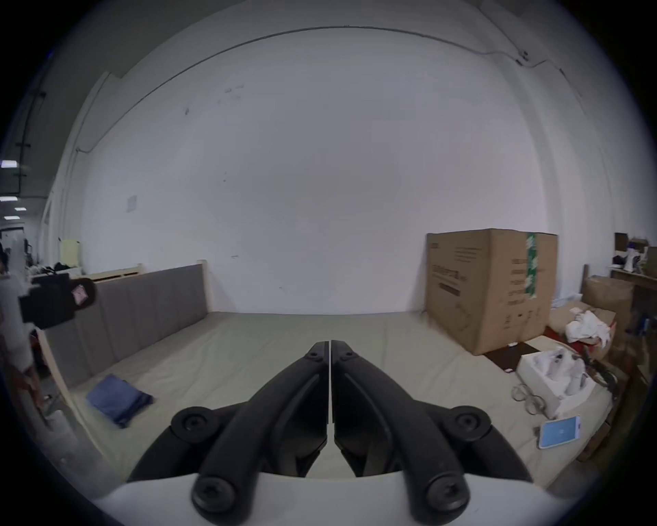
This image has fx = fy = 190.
Point column 207, row 267 has a depth from the camera of 124.8 centimetres.
Point column 215, row 251 lies at roughly 123.1 centimetres from the camera.
The distance between the camera and point column 342, row 182 comes out to 113.0 centimetres.
From the look of it, point column 274, row 372 is 59.7 centimetres from the camera.
In camera coordinates, point column 286, row 262 has a depth of 120.3 centimetres.
The actual distance between point column 286, row 262 and point column 273, row 97 is close to 128.0 centimetres.
